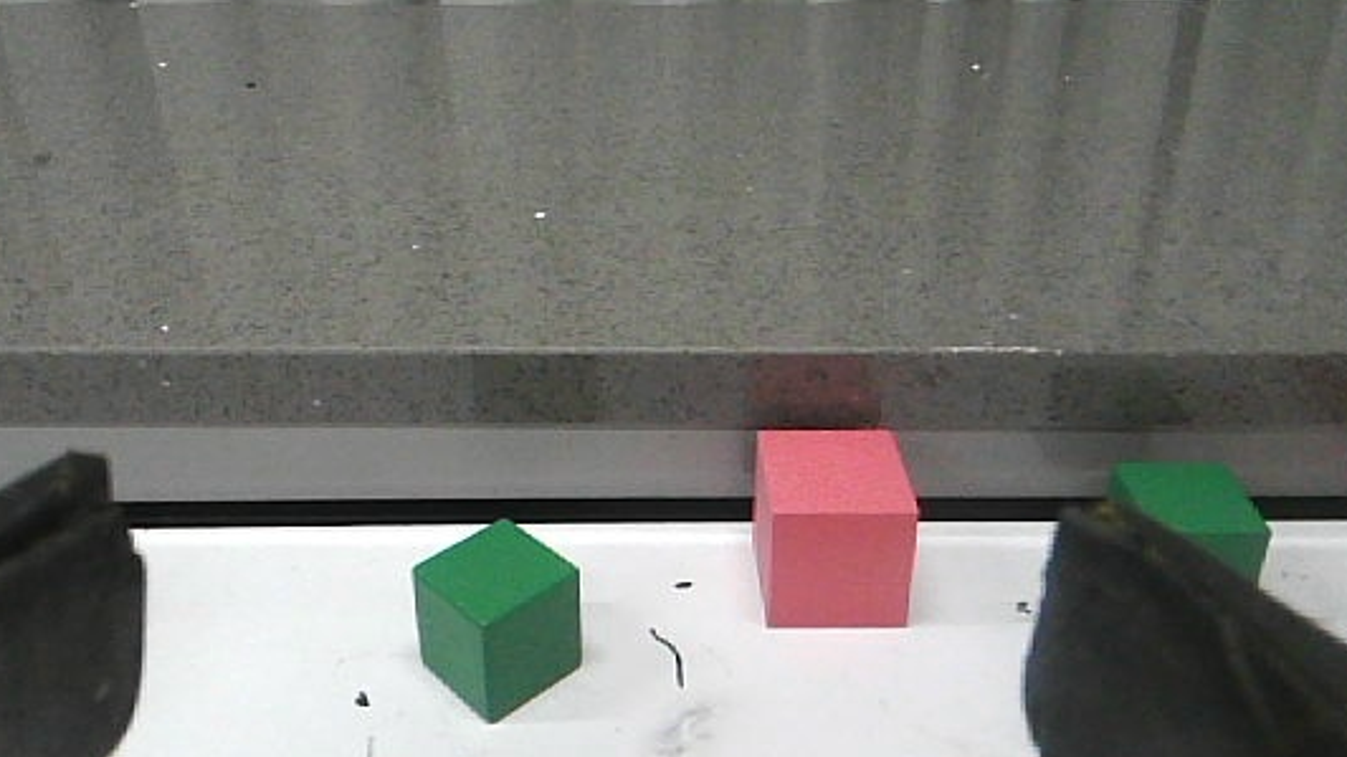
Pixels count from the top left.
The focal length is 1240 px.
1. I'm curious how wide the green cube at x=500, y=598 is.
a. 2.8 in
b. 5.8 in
a.
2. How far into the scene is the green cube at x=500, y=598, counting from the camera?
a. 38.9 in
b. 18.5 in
b.
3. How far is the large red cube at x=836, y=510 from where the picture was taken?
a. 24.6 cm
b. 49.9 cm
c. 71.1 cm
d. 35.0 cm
b.
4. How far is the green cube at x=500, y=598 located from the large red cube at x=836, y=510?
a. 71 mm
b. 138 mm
b.
